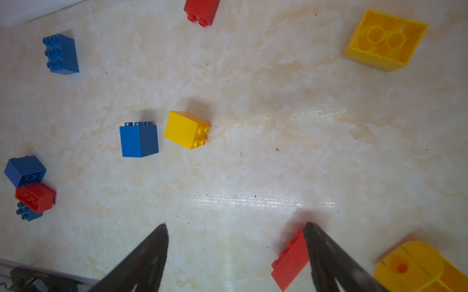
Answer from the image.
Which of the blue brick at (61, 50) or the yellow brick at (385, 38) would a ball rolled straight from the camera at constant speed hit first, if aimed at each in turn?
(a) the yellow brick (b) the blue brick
a
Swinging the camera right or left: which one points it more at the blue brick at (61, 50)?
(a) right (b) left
b
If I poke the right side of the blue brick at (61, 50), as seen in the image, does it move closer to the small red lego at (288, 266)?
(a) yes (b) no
b
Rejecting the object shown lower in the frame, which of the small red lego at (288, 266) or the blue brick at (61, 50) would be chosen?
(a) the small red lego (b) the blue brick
b
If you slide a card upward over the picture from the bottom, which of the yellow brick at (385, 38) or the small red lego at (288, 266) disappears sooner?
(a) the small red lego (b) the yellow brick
a
